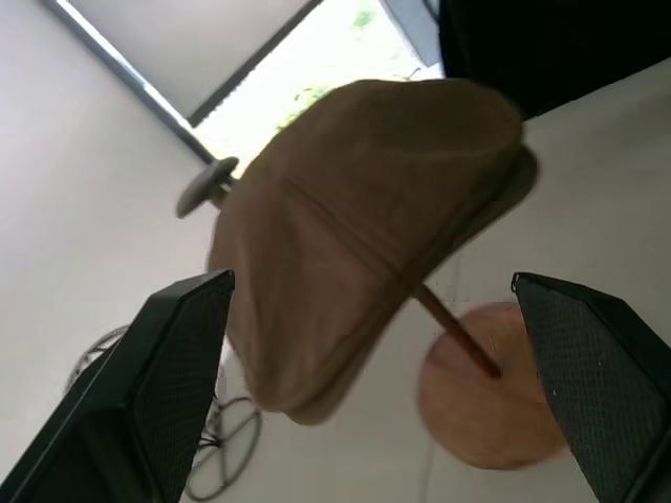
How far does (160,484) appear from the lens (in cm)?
6.7

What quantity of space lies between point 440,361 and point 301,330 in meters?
0.214

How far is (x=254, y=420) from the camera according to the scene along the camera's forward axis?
530 millimetres

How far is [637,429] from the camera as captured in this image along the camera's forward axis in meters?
0.063

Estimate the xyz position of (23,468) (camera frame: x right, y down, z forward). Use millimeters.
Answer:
(-40, 28, 52)

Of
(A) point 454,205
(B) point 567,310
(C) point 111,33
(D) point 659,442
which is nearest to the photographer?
(D) point 659,442

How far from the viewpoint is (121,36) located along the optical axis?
0.830m

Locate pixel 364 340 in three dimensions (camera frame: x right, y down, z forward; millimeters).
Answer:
(13, 39, 185)

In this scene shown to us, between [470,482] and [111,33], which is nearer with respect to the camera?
[470,482]

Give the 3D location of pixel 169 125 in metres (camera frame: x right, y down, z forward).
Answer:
(-0.349, -0.270, 0.866)

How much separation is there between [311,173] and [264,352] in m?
0.091

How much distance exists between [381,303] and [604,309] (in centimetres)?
11.3

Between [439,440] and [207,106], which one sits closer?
[439,440]

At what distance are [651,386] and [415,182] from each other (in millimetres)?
137

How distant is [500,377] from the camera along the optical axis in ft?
1.060

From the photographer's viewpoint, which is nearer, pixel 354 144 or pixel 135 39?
pixel 354 144

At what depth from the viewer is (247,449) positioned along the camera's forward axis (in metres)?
0.501

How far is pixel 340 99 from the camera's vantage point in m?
0.219

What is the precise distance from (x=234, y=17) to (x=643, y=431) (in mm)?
1136

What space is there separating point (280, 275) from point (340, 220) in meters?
0.041

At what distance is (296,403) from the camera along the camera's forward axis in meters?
0.193

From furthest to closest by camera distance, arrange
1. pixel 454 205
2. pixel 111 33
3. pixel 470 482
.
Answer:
pixel 111 33 → pixel 470 482 → pixel 454 205

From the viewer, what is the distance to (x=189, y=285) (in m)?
0.085
